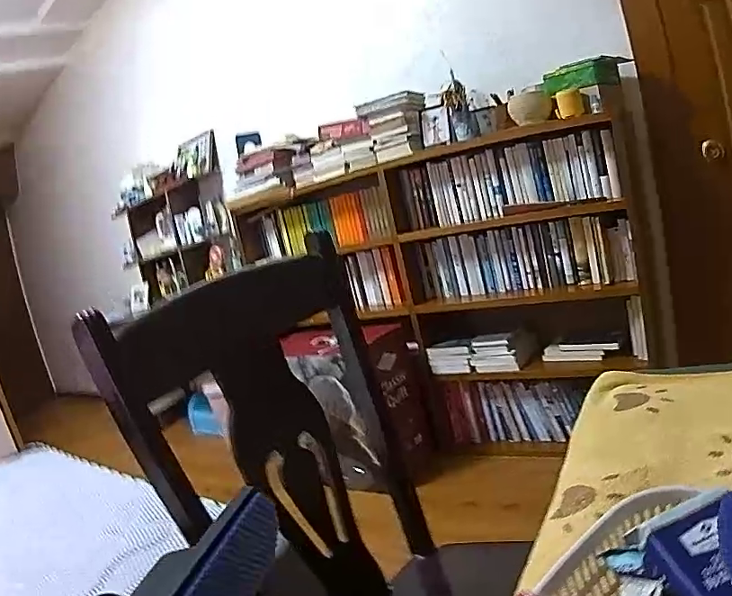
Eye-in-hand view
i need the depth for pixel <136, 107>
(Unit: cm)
305.9 cm
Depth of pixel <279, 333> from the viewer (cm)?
71.8 cm
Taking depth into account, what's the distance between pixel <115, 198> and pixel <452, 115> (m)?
2.590 m
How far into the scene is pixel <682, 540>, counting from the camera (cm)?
19.9 cm
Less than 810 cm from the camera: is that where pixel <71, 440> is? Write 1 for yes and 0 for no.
1
